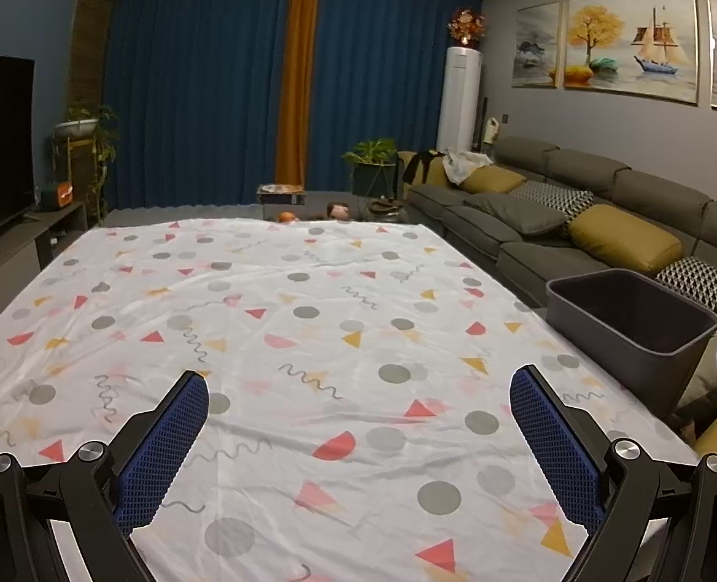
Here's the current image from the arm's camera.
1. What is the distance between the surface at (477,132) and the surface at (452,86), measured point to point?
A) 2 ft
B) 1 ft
A
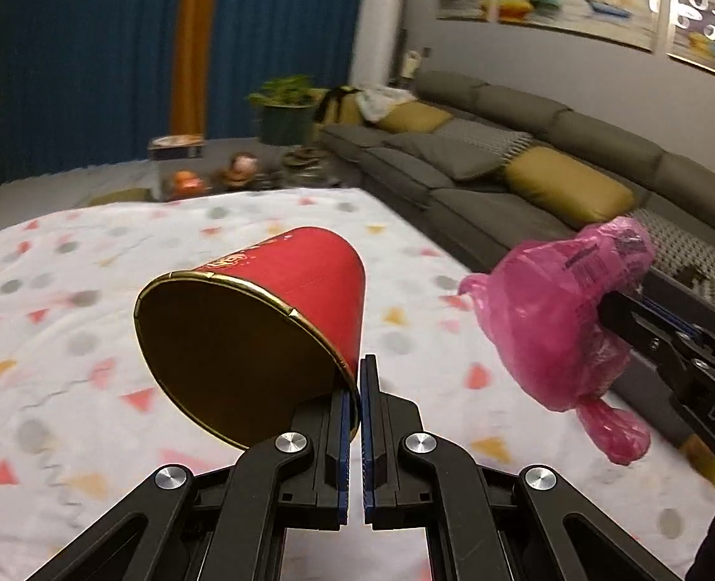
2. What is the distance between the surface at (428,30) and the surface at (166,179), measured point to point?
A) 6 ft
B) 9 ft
B
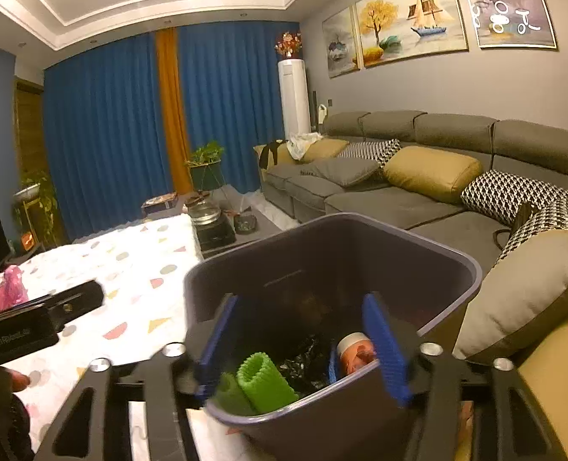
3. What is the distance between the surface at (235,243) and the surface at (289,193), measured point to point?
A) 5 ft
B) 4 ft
B
